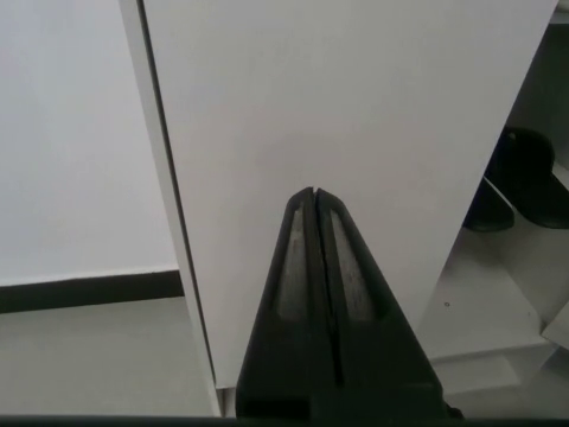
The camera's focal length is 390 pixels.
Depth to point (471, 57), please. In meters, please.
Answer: around 0.221 m
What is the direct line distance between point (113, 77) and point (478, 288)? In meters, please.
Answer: around 0.582 m
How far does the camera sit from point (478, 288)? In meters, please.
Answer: around 0.582 m
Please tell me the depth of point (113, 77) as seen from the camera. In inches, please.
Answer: around 18.2 in
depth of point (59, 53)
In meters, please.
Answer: around 0.439 m
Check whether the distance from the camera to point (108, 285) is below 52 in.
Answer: yes
